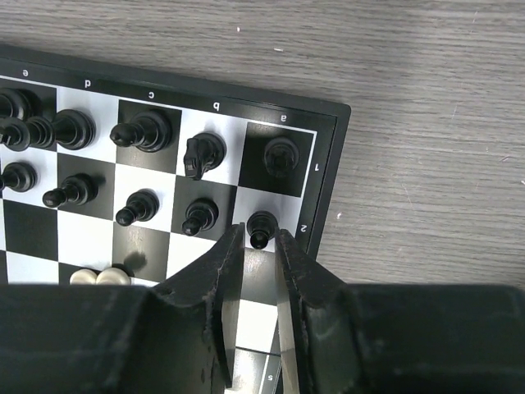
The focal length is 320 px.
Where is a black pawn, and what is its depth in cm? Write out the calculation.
Position in the image: (261, 222)
Edge pixels: (248, 233), (277, 225)
Apparent span = sqrt((277 - 248)^2 + (233 - 225)^2) = 30 px
Actual span: about 1.5 cm
Distance from the camera = focal length * actual span / apparent span = 320 * 1.5 / 30 = 16.0 cm
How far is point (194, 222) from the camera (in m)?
0.144
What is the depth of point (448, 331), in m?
0.031
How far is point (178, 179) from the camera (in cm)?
15.9
